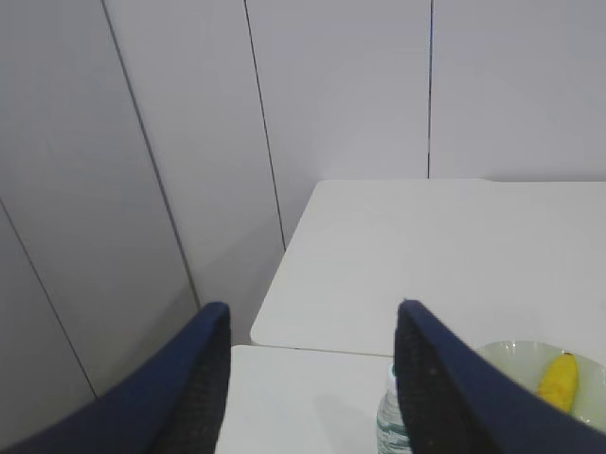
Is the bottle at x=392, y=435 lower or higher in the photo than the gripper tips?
lower

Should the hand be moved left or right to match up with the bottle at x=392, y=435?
right

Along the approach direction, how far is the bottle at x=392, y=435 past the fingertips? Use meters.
~0.228 m

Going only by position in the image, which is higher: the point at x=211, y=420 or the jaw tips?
the jaw tips

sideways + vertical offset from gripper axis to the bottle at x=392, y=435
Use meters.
0.078 m right, 0.275 m down

